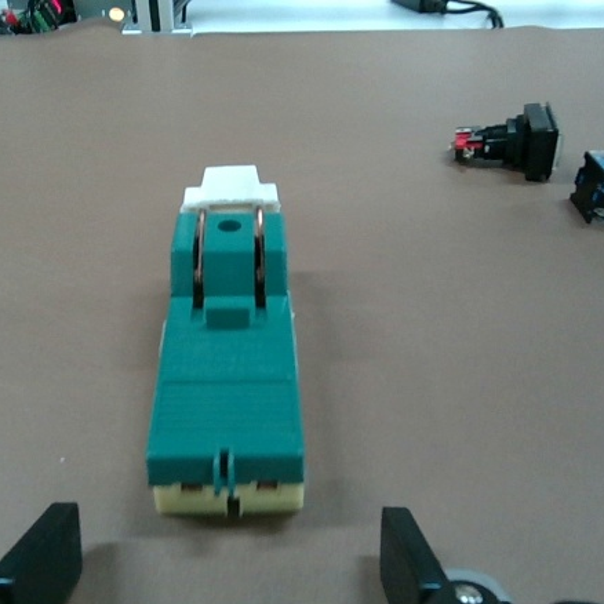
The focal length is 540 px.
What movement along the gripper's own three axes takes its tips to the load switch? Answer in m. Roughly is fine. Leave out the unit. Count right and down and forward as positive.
0.00, -0.05, 0.00
